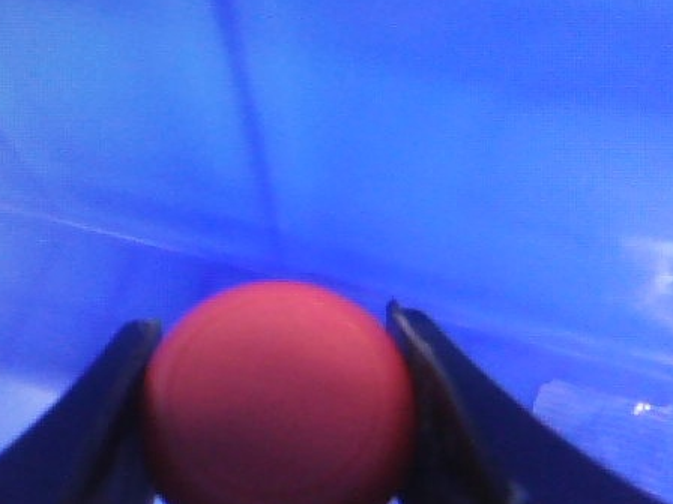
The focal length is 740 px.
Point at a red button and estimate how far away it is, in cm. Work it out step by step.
Pixel: (280, 401)
Edge pixels: (144, 414), (413, 414)
Size in the image = 413 − 144 = 269 px
Real size ≈ 3.5 cm
Depth = focal length × real size ÷ size in the image = 740 × 3.5 ÷ 269 = 9.6 cm
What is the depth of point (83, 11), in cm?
11.8
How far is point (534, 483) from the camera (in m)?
0.069
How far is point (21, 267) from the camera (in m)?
0.194
